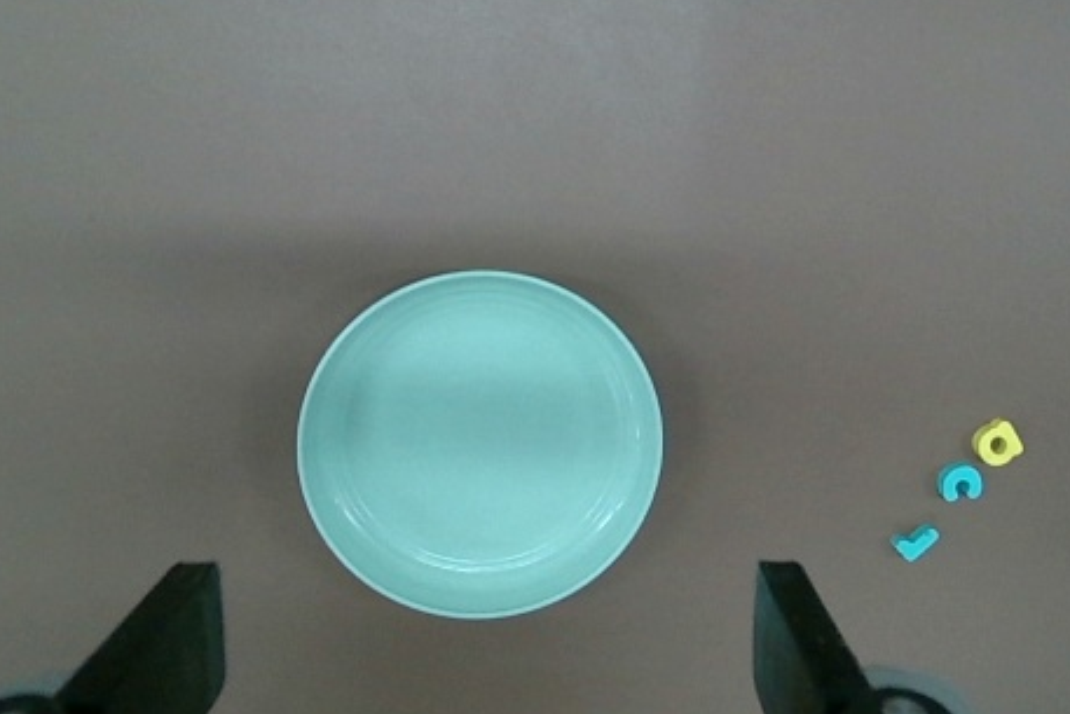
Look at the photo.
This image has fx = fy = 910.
Input: What's the z-distance of the green plate at pixel (481, 429) from the camera? Round it. Use a full sentence.
Output: In this image, the depth of the green plate at pixel (481, 429) is roughly 52 cm.
Input: How broad is the green plate at pixel (481, 429)? Round it. Use a full sentence.
Output: For the green plate at pixel (481, 429), the width is 20 cm.
